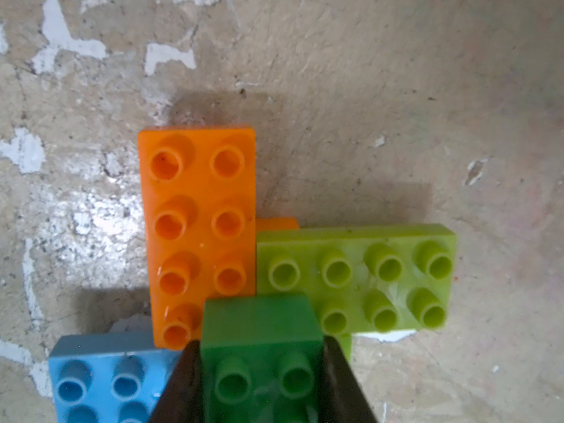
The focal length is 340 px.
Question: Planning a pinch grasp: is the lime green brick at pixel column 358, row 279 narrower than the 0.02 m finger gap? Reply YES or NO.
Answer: NO

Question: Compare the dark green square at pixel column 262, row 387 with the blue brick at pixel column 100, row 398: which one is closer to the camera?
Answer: The dark green square

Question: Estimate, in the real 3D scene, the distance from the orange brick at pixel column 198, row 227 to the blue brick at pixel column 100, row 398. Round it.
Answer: 0.06 m

